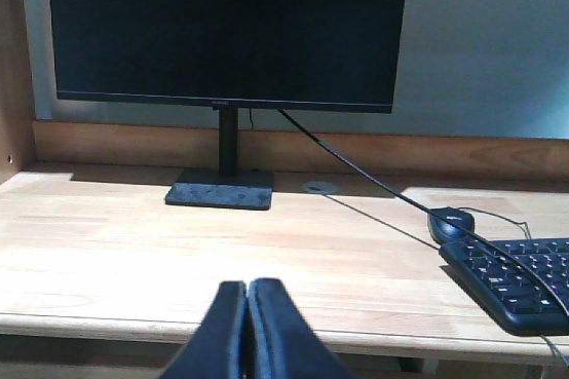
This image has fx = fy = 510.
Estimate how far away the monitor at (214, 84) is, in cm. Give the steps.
Actual span: about 53.4 cm
Edges: (57, 84), (394, 84)
Span in pixels = 394 - 57 = 337 px
Depth = focal length * actual span / span in pixels = 510 * 53.4 / 337 = 80.8 cm
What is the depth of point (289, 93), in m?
0.81
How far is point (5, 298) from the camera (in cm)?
55.4
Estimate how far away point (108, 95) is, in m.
0.82
